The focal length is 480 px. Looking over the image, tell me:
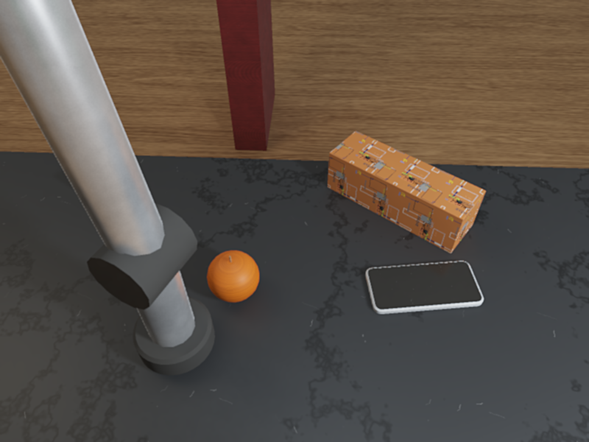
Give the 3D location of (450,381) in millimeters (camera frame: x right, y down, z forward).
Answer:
(178, 184, 547)

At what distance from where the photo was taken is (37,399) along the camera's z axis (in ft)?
1.762

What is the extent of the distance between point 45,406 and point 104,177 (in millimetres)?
322

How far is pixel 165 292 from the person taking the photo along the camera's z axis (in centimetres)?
47.1

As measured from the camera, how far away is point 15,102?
248.1 cm

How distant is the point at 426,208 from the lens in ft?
2.135

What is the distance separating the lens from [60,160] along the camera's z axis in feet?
1.155

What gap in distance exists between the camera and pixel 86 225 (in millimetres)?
715

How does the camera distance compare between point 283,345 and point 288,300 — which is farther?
point 288,300

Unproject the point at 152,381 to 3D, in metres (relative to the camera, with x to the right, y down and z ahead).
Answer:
(-0.163, 0.185, 0.550)

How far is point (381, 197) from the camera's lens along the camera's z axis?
69.5cm

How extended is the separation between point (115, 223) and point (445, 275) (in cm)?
43.0

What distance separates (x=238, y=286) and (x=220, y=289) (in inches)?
0.88

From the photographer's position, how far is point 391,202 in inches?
27.14

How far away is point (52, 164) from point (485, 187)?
2.347 feet

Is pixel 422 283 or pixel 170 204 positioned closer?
pixel 422 283

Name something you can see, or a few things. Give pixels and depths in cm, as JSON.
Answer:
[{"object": "phone", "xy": [422, 287], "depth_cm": 62.4}, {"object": "box", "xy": [404, 190], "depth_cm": 65.8}]

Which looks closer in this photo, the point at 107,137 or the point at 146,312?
the point at 107,137
